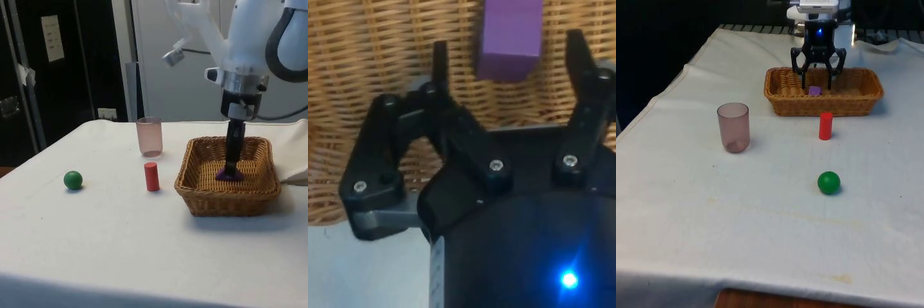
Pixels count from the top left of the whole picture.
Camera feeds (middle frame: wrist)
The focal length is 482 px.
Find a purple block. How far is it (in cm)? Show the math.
Pixel: (510, 28)
Endpoints: (480, 29), (542, 32)
Size in the image = √((542 − 480)² + (32 − 29)²) = 62 px
Physical size ≈ 3.2 cm
Depth = focal length × physical size / size in the image = 482 × 3.2 / 62 = 24.9 cm
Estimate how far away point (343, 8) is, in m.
0.269
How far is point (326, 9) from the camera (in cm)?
26.9
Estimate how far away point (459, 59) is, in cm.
28.5
